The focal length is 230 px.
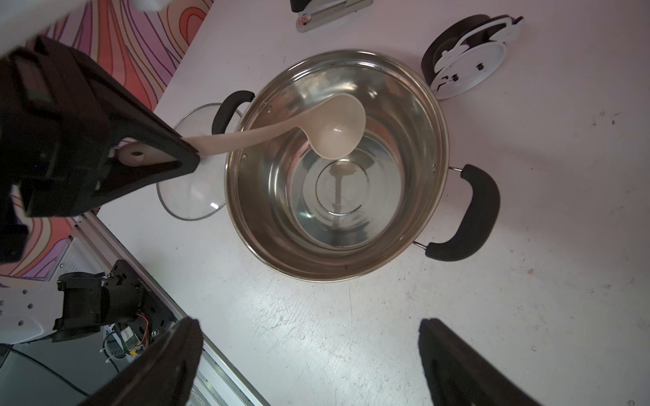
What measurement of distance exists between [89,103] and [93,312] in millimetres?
435

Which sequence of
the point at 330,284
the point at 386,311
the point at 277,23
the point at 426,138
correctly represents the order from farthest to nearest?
1. the point at 277,23
2. the point at 330,284
3. the point at 386,311
4. the point at 426,138

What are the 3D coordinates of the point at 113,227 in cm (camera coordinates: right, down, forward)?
(-47.7, 5.6, 54.1)

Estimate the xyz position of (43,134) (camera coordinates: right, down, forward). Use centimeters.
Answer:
(-9.6, -2.2, 8.0)

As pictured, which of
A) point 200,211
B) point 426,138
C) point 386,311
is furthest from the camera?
point 200,211

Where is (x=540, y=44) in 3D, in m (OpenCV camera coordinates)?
(0.318, -0.206, 0.318)

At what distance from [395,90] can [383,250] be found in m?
0.177

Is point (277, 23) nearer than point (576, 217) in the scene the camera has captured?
No

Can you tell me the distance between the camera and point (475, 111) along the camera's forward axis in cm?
32.7

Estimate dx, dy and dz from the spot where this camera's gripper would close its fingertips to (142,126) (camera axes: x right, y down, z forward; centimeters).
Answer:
(-9.6, -9.0, 3.1)

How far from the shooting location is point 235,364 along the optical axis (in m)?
0.366

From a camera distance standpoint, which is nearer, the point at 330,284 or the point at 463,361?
the point at 463,361

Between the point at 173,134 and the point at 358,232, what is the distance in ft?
0.882

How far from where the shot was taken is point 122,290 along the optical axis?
0.429 metres

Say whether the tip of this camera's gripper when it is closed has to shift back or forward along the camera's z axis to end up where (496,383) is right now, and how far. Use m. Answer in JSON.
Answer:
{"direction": "back", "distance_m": 0.034}

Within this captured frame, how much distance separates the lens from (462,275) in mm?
289

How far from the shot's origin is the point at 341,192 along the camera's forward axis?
37.2 centimetres

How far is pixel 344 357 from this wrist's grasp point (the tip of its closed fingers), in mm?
268

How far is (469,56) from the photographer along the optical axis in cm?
27.7

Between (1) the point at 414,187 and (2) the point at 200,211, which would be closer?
(1) the point at 414,187

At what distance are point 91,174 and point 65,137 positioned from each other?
22mm

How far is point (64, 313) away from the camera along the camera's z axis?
0.339m

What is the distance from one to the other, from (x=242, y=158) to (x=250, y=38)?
14.02 inches

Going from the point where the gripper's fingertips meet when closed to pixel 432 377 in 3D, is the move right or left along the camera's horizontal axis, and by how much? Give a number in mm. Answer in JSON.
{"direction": "right", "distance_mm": 45}

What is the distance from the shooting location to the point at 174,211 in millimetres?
482

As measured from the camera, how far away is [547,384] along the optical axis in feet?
0.796

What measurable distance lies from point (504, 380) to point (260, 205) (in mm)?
303
